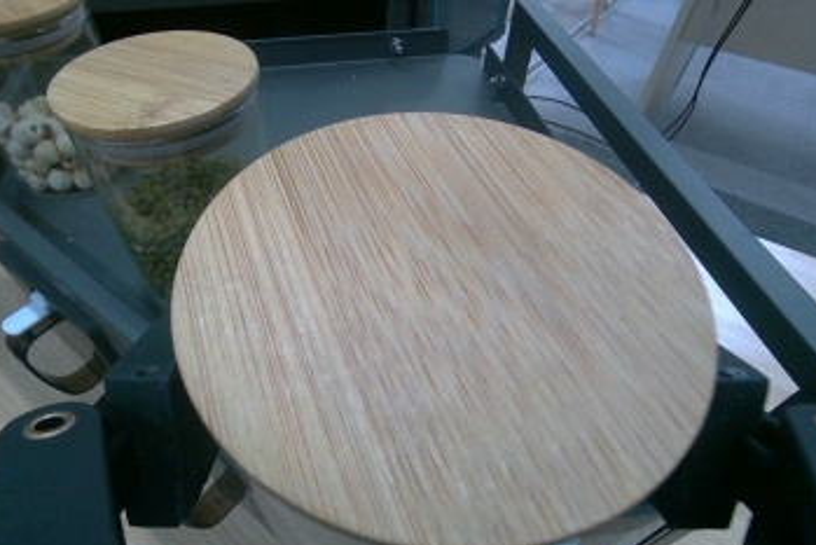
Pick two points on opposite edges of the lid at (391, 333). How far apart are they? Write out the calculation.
Physical size ≈ 7.2 cm
Edges: (174, 333), (714, 333)
Apparent size = 714 - 174 = 540 px
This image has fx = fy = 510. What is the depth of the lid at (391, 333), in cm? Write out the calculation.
Distance = focal length * physical size / apparent size = 510 * 7.2 / 540 = 6.8 cm
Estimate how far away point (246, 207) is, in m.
0.081
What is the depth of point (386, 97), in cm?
31.5
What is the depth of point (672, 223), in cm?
17.0
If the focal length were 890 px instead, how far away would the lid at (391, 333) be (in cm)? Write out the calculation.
Distance = focal length * physical size / apparent size = 890 * 7.2 / 540 = 11.9 cm
